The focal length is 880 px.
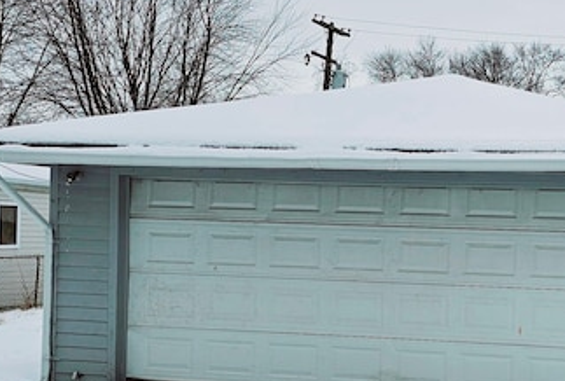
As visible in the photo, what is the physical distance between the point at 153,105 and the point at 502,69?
32.8 meters

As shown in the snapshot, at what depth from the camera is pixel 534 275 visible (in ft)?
26.3

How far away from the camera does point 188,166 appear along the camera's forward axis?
7.94 m

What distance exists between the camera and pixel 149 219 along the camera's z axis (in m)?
8.60

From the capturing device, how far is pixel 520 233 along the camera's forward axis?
8.08 m

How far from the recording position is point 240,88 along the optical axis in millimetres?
27905

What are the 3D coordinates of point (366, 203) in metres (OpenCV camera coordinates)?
(0.79, 0.13, 8.32)

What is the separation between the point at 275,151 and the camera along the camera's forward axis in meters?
7.79

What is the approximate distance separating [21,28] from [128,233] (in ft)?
67.8

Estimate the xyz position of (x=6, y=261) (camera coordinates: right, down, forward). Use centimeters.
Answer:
(-522, 133, 1622)

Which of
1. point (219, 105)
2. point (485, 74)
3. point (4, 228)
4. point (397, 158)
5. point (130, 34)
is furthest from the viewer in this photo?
point (485, 74)

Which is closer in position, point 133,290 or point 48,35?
point 133,290

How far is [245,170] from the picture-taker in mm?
8455

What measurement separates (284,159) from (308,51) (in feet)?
69.2

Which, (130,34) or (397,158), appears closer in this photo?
(397,158)

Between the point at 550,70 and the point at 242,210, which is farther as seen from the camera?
the point at 550,70

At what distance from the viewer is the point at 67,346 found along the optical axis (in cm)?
851

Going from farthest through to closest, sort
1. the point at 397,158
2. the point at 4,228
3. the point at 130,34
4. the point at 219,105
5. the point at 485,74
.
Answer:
the point at 485,74 > the point at 130,34 > the point at 4,228 > the point at 219,105 > the point at 397,158

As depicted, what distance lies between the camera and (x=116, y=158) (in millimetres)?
7878

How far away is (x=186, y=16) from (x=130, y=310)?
1975 cm

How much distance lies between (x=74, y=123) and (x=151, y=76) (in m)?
19.1

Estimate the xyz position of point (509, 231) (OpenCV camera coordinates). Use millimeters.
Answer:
(2062, 379, 8099)

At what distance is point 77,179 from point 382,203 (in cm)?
296
